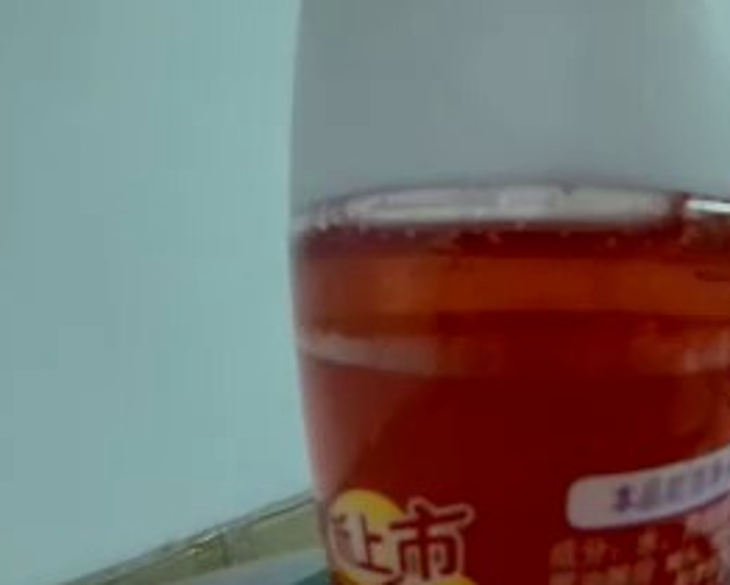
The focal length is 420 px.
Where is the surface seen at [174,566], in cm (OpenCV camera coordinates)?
(-11.3, 14.2, 20.6)

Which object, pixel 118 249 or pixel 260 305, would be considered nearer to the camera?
pixel 118 249

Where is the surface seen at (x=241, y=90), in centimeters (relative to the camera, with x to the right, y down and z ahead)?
(-8.3, -12.8, 27.1)

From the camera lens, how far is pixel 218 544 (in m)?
0.23

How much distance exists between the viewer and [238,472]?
0.26 metres

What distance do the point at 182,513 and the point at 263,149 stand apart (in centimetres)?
22.8

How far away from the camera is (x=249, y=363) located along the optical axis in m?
0.28

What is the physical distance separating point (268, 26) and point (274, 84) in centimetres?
4.2

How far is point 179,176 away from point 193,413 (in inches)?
5.30

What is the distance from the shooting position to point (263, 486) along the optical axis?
273 millimetres

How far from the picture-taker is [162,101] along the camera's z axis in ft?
0.79

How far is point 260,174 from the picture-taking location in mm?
282

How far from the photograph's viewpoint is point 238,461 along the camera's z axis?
0.27 meters

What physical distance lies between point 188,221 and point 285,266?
6.9cm

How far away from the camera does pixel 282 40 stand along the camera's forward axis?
0.29 meters

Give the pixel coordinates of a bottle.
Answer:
(533, 474)
